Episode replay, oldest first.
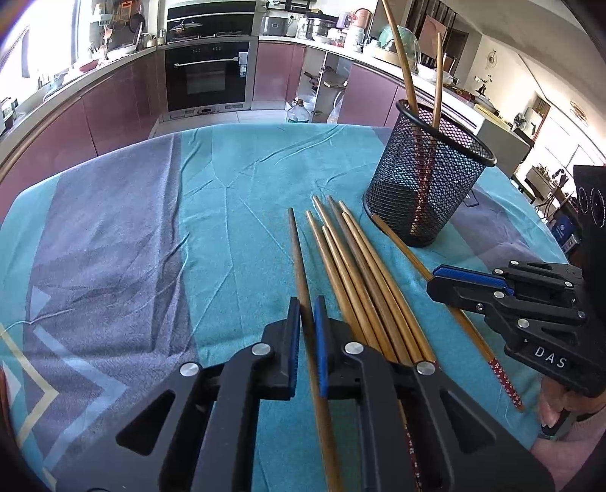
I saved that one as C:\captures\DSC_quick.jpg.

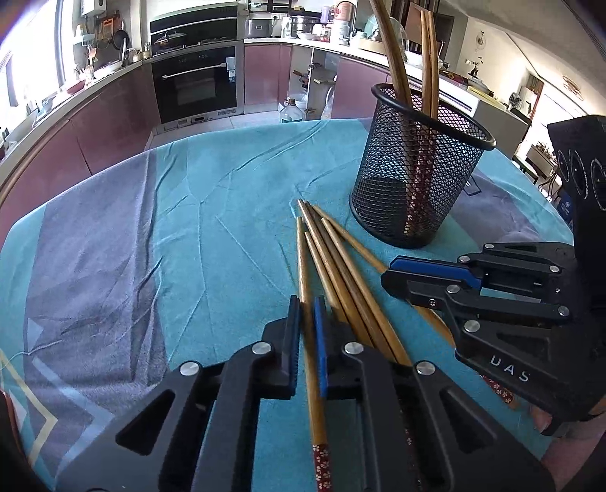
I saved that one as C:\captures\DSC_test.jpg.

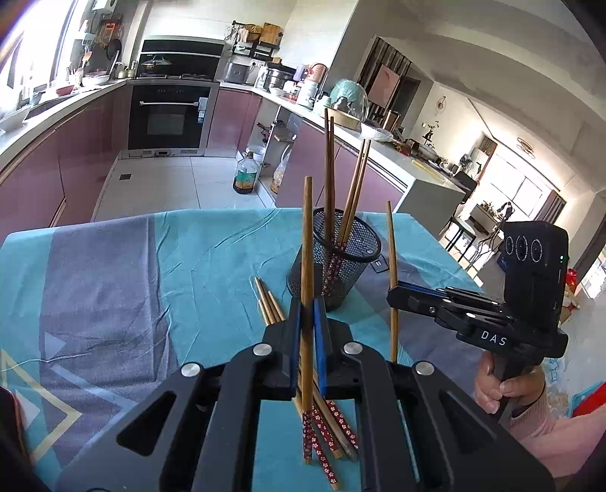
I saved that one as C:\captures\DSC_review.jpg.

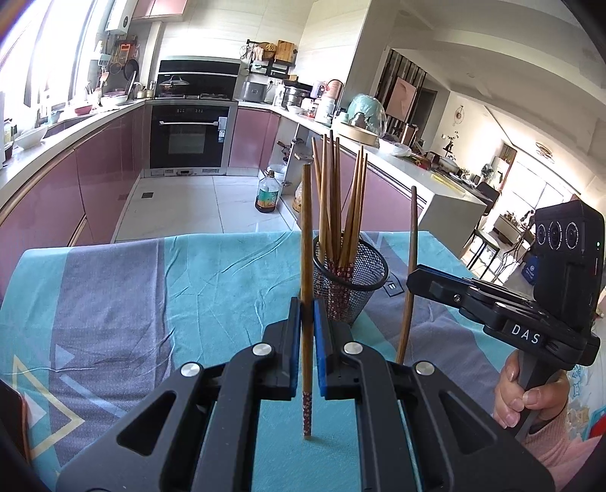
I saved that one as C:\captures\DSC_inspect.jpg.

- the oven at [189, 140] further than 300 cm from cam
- No
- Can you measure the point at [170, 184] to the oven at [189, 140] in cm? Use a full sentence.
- The actual distance between the point at [170, 184] and the oven at [189, 140] is close to 45.0 cm.
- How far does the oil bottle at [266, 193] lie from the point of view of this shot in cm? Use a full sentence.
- From where the picture was taken, the oil bottle at [266, 193] is about 177.1 cm away.
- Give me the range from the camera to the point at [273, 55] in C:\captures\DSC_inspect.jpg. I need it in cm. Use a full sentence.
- Measured from the camera, the point at [273, 55] in C:\captures\DSC_inspect.jpg is 193.3 cm away.
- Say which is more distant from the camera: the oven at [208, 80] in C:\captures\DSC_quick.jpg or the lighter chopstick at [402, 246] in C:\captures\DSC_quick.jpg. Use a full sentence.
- Of the oven at [208, 80] in C:\captures\DSC_quick.jpg and the lighter chopstick at [402, 246] in C:\captures\DSC_quick.jpg, the one sitting further away is the oven.
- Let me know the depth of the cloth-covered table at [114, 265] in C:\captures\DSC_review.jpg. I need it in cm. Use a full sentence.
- By my estimate, the cloth-covered table at [114, 265] in C:\captures\DSC_review.jpg is 20.4 cm from the camera.
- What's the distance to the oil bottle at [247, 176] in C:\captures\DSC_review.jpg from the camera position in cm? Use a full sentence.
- Looking through the camera, the oil bottle at [247, 176] in C:\captures\DSC_review.jpg is about 171.4 cm away.
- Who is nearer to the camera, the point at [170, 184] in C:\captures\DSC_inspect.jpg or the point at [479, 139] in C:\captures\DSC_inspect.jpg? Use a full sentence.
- In the comparison between the point at [170, 184] in C:\captures\DSC_inspect.jpg and the point at [479, 139] in C:\captures\DSC_inspect.jpg, the closer to the camera is the point at [170, 184] in C:\captures\DSC_inspect.jpg.
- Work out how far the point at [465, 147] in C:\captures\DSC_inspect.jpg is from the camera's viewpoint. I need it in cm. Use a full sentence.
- From where the picture was taken, the point at [465, 147] in C:\captures\DSC_inspect.jpg is about 378.3 cm away.
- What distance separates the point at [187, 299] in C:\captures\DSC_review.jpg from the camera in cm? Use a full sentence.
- The camera sees the point at [187, 299] in C:\captures\DSC_review.jpg at a depth of 22.0 cm.
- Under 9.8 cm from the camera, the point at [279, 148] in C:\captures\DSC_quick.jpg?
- No
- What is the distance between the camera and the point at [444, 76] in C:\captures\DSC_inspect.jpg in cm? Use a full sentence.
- The photo places the point at [444, 76] in C:\captures\DSC_inspect.jpg at a depth of 260.4 cm.
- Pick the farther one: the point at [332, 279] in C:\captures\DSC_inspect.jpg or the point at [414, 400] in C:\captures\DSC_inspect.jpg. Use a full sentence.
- When the point at [332, 279] in C:\captures\DSC_inspect.jpg and the point at [414, 400] in C:\captures\DSC_inspect.jpg are compared by camera distance, the farther is the point at [332, 279] in C:\captures\DSC_inspect.jpg.
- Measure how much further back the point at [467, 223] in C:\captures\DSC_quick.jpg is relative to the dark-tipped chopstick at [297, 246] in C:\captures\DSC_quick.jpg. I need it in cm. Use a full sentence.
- The depth of the point at [467, 223] in C:\captures\DSC_quick.jpg minus the depth of the dark-tipped chopstick at [297, 246] in C:\captures\DSC_quick.jpg comes out to 6.3 cm.
